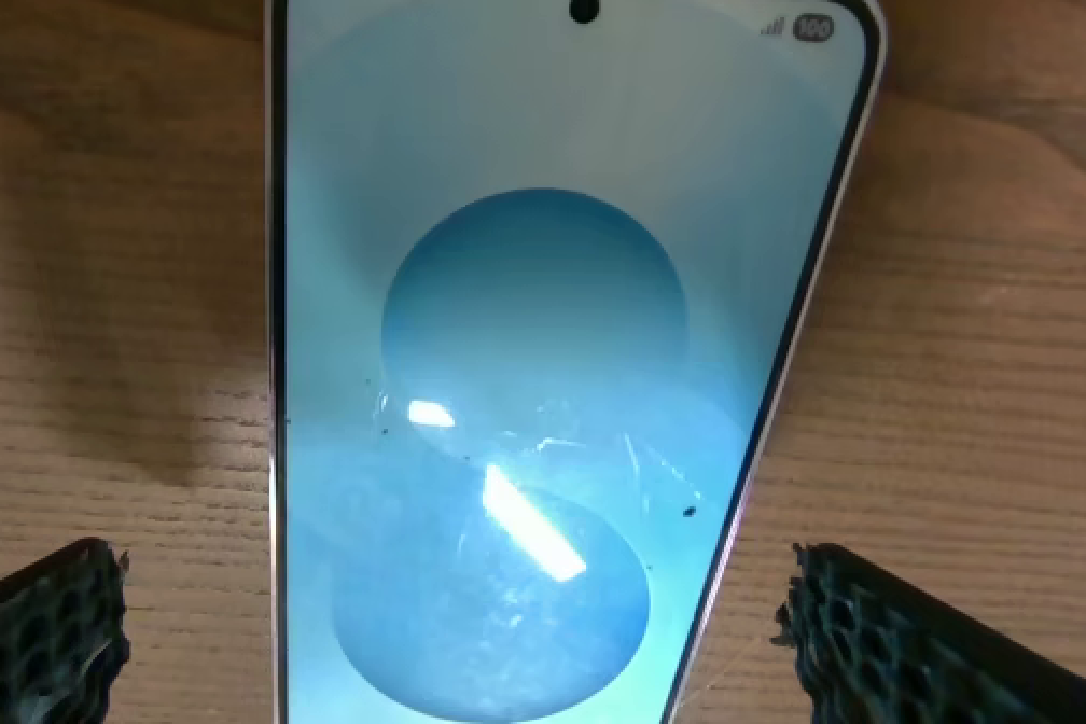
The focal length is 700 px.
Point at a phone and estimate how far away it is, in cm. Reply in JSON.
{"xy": [565, 119], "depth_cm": 8.4}
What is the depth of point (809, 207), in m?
0.089
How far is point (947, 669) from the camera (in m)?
0.069
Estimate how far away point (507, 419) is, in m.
0.099
